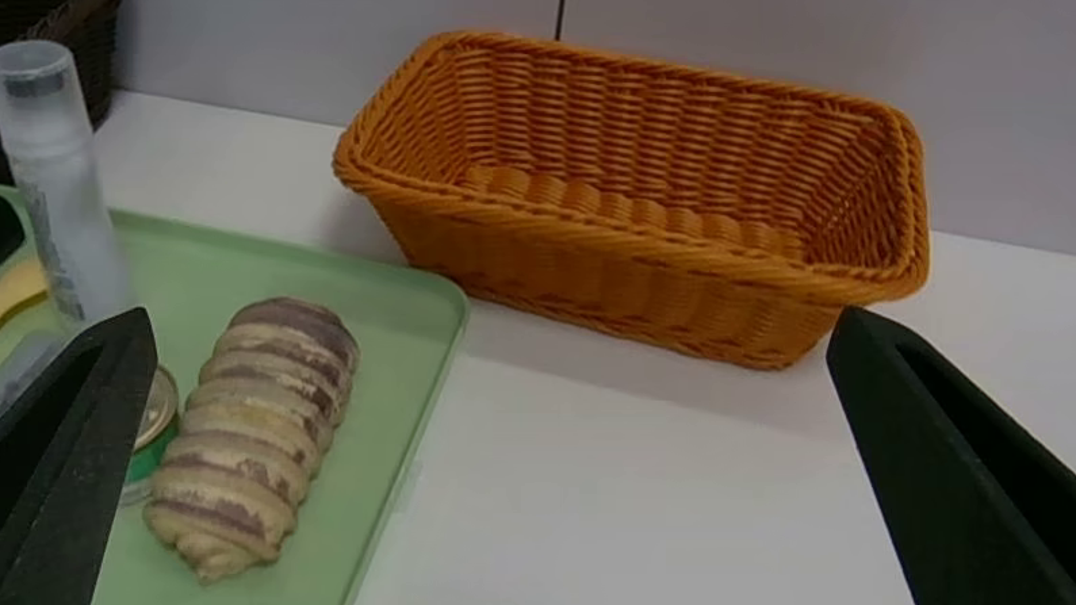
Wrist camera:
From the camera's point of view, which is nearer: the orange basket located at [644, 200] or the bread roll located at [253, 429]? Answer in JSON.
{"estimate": "bread roll"}

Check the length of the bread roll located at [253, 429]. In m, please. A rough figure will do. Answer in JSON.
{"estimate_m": 0.14}

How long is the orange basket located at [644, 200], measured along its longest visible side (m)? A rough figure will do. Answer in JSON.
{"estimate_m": 0.29}

